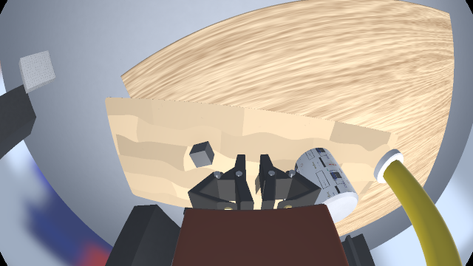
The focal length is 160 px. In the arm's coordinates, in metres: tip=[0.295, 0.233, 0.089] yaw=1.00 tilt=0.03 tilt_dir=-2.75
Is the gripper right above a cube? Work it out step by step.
Cube: at (202, 154)
Spot straight below the gripper: (249, 116)
Error right in the image ≈ -0.068 m
Error up in the image ≈ -0.050 m
Image right, in the arm's axes = (cos(yaw), sin(yaw)) = (cos(1.00), sin(1.00)) = (0.540, 0.841)
Image up, in the arm's axes = (-sin(yaw), cos(yaw)) = (-0.841, 0.540)
Move = error right × image right + error up × image up = -0.068 × (0.540, 0.841) + (-0.050) × (-0.841, 0.540) = (0.005, -0.084) m
Goal = tip + move = (0.295, 0.233) + (0.005, -0.084) = (0.300, 0.149) m
Distance to move = √(0.005² + (-0.084)²) = 0.084 m
Lined up (within 0.02 m)? 0.084 ≥ 0.02, so no
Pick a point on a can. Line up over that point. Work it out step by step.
Can: at (329, 181)
Spot straight below the gripper: (249, 116)
Error right in the image ≈ 0.105 m
Error up in the image ≈ -0.055 m
Image right, in the arm's axes = (cos(yaw), sin(yaw)) = (cos(1.00), sin(1.00)) = (0.540, 0.841)
Image up, in the arm's axes = (-sin(yaw), cos(yaw)) = (-0.841, 0.540)
Move = error right × image right + error up × image up = 0.105 × (0.540, 0.841) + (-0.055) × (-0.841, 0.540) = (0.103, 0.059) m
Goal = tip + move = (0.295, 0.233) + (0.103, 0.059) = (0.398, 0.292) m
Distance to move = √(0.103² + 0.059²) = 0.119 m
Lined up to begin with (within 0.02 m)? 0.119 ≥ 0.02, so no
